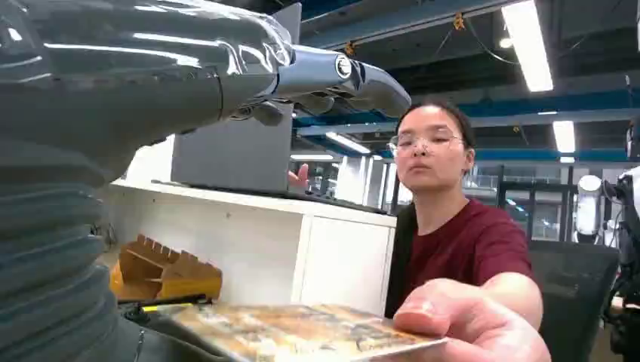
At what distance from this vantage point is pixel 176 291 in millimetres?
721

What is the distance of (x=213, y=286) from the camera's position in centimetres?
78.5

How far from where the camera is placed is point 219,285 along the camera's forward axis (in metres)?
0.797
